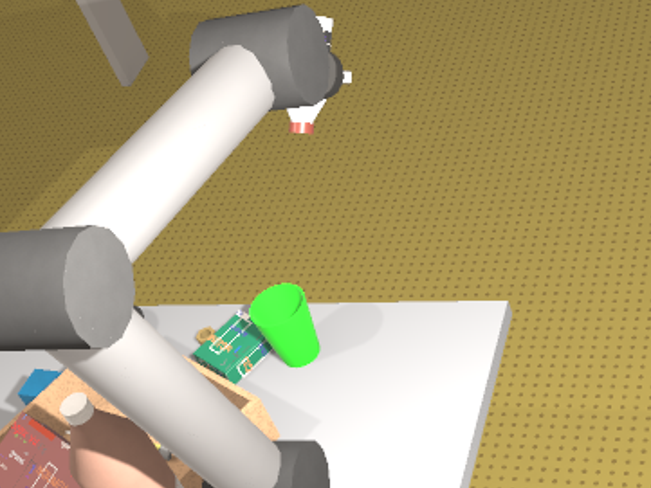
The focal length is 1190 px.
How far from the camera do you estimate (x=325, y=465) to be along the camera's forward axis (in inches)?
50.73

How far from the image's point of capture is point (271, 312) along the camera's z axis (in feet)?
5.168

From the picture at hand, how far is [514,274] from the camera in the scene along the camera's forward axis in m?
2.812

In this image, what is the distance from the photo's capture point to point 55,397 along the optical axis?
1.596 metres

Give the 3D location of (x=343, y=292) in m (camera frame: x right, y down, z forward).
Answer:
(0.044, 0.122, 2.963)

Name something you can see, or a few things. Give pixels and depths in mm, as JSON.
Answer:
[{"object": "cup", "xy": [291, 334], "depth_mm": 1521}, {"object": "box", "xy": [233, 348], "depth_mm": 1600}]

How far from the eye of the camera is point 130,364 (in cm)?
99.5

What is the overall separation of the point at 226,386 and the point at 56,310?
0.614m

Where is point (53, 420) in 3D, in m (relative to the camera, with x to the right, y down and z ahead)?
(-0.370, 0.240, 1.605)

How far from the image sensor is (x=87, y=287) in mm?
908

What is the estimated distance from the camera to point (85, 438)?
3.910 ft

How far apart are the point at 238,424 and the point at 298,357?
410 millimetres

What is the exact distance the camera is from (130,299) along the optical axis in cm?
96.2
